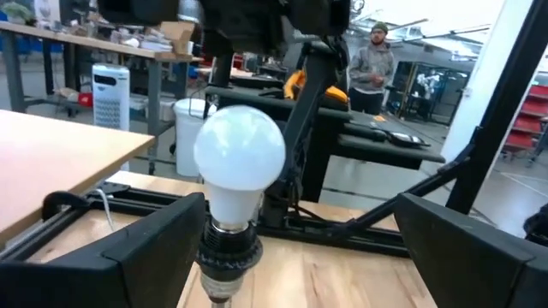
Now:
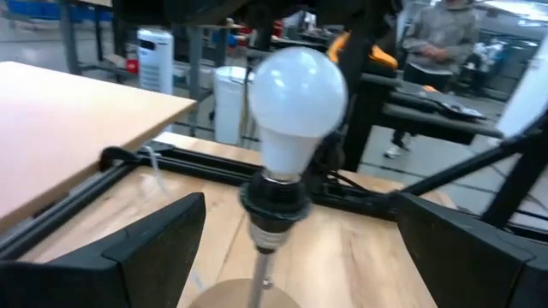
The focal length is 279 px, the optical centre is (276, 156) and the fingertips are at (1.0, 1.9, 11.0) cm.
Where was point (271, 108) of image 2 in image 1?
[215, 164]
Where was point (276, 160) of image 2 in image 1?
[225, 212]
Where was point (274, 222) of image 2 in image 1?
[225, 271]
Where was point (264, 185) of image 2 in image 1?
[213, 236]
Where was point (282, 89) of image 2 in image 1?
[224, 146]
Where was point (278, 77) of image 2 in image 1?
[221, 134]
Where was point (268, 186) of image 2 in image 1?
[217, 237]
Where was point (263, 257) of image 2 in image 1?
[216, 305]
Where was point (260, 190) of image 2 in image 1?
[210, 241]
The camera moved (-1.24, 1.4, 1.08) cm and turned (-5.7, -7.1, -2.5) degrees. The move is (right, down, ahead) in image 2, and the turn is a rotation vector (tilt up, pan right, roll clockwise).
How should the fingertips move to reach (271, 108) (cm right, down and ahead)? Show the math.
Match in image 1: (215, 164)
Lens distortion: small
With the camera's turn undone = (215, 164) rotated by (5.7, 7.1, 2.5) degrees = (251, 134)
Shift in y = 134 − 108 = 26 px
Pixels from centre = 134 − 156 = -22 px
Depth = (focal length × move down − pixels from centre × move ahead) / shift = (279 × 1.4 − (-22) × 1.08) / 26 = (390.6 − (-23.76)) / 26 = 414.36 / 26 = 15.9 cm
Right of the camera = (x − centre x) × depth / focal length = (271 − 276) × 15.9 / 279 = -0.3 cm
Down from the camera = (y − centre y) × depth / focal length = (108 − 156) × 15.9 / 279 = -2.7 cm
Offset = (right, down, depth) − fingertips = (-0.3, -2.7, 15.9) − (1.0, 1.9, 11.0) = (-1.3, -4.6, 4.9) cm
Between the fingers? no
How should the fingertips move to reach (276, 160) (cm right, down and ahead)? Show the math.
Match in image 1: (225, 212)
Lens distortion: small
With the camera's turn undone = (225, 212) rotated by (5.7, 7.1, 2.5) degrees = (259, 181)
Shift in y = 181 − 160 = 21 px
Pixels from centre = 181 − 156 = 25 px
Depth = (focal length × move down − pixels from centre × move ahead) / shift = (279 × 1.4 − 25 × 1.08) / 21 = (390.6 − 27) / 21 = 363.6 / 21 = 17.3 cm
Right of the camera = (x − centre x) × depth / focal length = (276 − 276) × 17.3 / 279 = 0.0 cm
Down from the camera = (y − centre y) × depth / focal length = (160 − 156) × 17.3 / 279 = 0.2 cm
Offset = (right, down, depth) − fingertips = (0.0, 0.2, 17.3) − (1.0, 1.9, 11.0) = (-1.0, -1.7, 6.3) cm
Between the fingers? no
